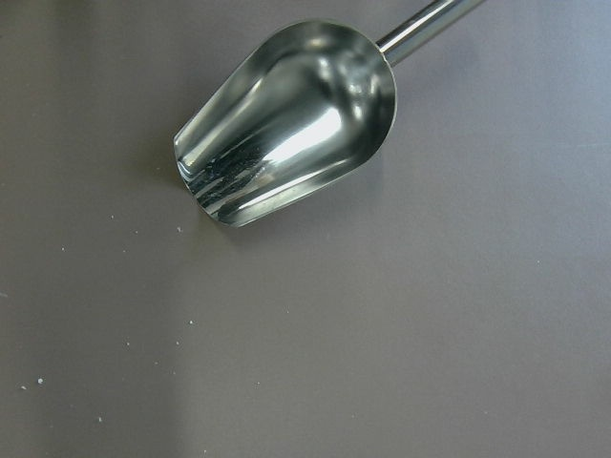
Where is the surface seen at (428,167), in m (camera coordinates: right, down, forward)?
(0.086, -0.043, 0.314)

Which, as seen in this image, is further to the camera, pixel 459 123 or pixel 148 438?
pixel 459 123

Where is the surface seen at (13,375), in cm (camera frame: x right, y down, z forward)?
(-18.8, 9.5, 28.3)

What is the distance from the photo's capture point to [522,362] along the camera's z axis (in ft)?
1.05

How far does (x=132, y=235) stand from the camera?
0.29 m

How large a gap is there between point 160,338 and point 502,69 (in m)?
0.31

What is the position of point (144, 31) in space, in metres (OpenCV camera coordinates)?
(-0.109, -0.132, 0.296)

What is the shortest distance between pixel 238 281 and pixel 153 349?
71 mm

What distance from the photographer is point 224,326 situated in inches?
11.70

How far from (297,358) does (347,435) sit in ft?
0.21

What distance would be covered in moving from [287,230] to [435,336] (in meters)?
0.13

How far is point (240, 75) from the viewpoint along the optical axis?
0.27 metres

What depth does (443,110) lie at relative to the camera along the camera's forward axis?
12.45 inches

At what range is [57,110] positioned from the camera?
0.29 meters

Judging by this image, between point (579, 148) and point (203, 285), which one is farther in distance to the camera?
point (579, 148)

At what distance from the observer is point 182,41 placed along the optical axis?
299mm

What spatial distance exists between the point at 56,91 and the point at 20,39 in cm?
4.1

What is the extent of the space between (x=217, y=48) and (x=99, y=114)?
0.296 feet

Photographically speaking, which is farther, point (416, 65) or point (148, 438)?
point (416, 65)

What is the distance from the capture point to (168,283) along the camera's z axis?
294 mm

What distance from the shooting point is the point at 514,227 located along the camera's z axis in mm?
320
